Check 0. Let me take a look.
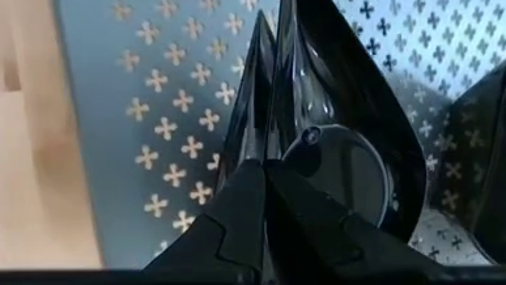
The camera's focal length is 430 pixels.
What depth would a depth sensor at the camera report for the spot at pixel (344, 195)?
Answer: roughly 11.8 centimeters
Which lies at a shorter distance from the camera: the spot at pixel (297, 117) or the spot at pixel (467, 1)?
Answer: the spot at pixel (297, 117)
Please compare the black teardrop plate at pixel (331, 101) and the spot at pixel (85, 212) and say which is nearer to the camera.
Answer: the black teardrop plate at pixel (331, 101)
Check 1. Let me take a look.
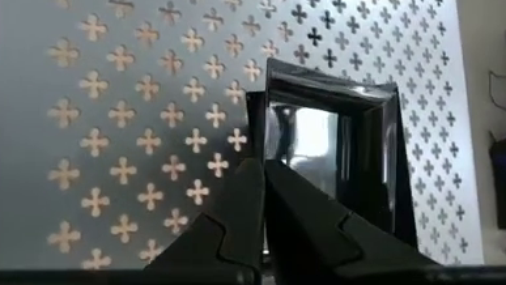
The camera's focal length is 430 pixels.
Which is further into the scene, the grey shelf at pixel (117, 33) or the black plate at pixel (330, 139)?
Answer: the black plate
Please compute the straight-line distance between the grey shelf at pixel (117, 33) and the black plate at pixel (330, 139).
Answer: roughly 8.1 centimeters
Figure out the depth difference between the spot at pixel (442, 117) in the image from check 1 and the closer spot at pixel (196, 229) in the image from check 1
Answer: roughly 15.1 centimeters
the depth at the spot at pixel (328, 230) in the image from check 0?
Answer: roughly 7.1 centimeters
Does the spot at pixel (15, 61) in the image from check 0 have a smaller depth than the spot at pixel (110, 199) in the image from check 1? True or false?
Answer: false
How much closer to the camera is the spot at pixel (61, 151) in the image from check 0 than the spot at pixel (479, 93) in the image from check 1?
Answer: 193.7 centimeters
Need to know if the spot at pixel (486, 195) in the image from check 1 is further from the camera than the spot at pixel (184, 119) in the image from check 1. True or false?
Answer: true
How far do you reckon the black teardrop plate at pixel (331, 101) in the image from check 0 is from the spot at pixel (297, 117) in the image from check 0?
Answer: roughly 1.2 centimeters
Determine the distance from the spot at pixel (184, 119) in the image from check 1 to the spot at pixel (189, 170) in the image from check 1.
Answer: roughly 1.6 centimeters
